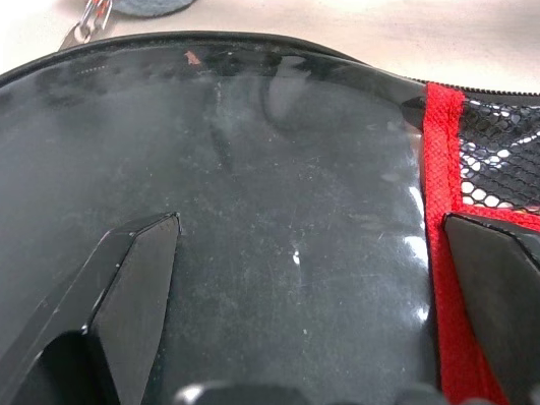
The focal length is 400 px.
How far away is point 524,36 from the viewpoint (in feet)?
0.601

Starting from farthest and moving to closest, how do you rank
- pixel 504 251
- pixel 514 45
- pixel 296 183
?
pixel 514 45
pixel 296 183
pixel 504 251

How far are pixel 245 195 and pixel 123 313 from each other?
56 millimetres

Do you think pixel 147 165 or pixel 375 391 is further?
pixel 147 165

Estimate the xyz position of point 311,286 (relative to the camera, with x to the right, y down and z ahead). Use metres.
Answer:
(0.010, 0.021, 0.100)

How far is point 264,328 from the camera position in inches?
3.75

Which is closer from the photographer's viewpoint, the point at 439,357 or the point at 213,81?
the point at 439,357

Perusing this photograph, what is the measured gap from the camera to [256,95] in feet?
0.453

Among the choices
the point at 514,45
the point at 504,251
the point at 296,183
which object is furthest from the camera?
the point at 514,45

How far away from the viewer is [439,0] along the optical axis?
0.675 feet

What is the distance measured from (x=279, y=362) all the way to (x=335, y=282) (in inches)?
0.92

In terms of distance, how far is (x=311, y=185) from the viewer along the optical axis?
117 millimetres

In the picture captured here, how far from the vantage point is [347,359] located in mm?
91

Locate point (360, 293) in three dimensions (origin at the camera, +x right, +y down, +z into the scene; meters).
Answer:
(0.022, 0.022, 0.099)

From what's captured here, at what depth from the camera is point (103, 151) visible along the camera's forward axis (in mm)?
129

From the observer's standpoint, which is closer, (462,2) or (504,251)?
(504,251)

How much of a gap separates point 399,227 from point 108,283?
7.4cm

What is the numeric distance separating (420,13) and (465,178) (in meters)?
0.126

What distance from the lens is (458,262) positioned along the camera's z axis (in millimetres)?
97

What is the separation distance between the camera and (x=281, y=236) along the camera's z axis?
0.109 m

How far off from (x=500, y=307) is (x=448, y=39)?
150mm

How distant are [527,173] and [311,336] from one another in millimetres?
77

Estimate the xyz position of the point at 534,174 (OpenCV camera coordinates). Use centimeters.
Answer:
(7.5, -0.8, 11.1)
